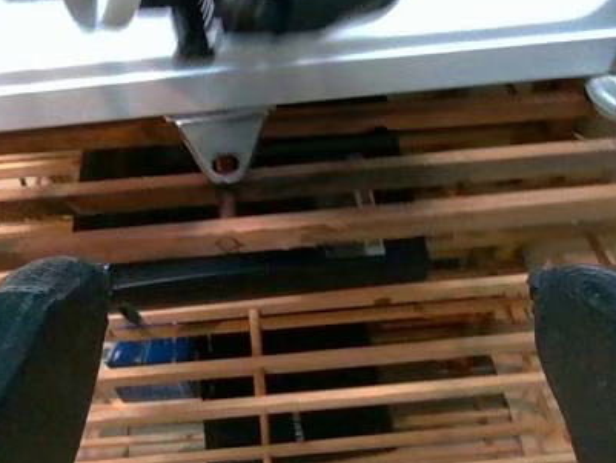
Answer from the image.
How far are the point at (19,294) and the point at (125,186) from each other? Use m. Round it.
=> 0.19
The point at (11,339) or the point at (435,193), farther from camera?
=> point at (435,193)
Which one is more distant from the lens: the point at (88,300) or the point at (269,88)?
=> point at (269,88)
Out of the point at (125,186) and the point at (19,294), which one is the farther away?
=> point at (125,186)
